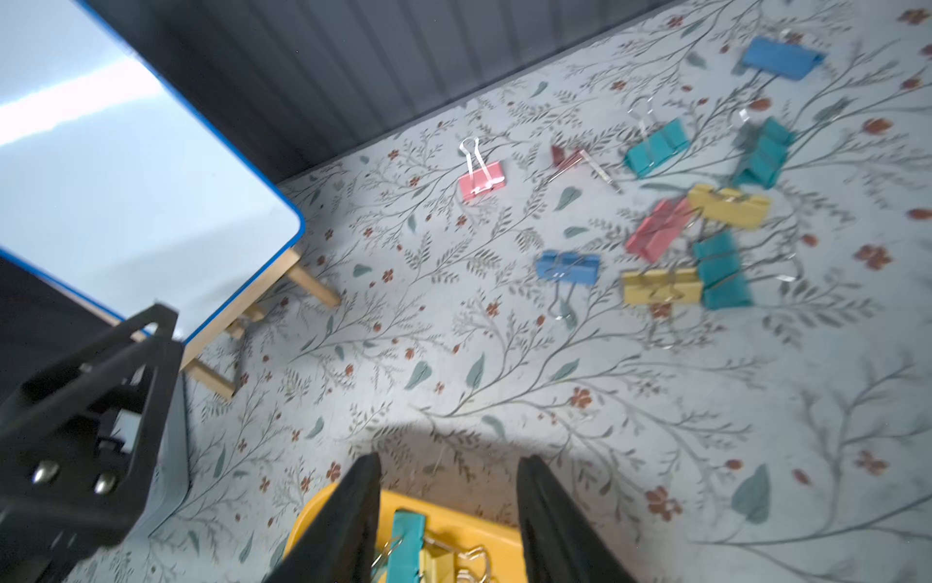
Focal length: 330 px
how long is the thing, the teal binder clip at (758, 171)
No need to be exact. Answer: 2 inches
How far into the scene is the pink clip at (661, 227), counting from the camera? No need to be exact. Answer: 10 inches
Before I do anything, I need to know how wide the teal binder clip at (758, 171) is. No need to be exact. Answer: 1 inch
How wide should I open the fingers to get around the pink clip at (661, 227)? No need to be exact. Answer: 1 inch
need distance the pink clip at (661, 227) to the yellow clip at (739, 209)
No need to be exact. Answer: 2 inches
